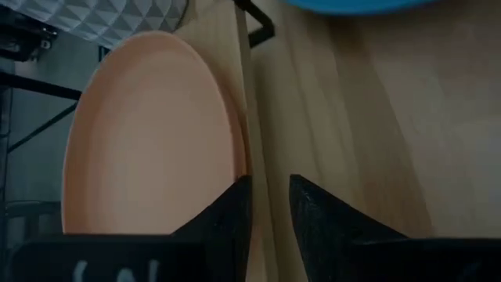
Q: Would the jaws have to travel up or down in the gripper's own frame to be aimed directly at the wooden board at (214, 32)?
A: up
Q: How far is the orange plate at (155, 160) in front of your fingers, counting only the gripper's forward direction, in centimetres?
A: 6.3
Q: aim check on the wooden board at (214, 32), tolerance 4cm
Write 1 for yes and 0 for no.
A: 0
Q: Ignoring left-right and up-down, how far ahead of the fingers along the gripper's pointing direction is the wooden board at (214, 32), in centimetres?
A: 6.7
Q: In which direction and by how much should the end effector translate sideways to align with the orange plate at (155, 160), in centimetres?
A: 7.7 to the left
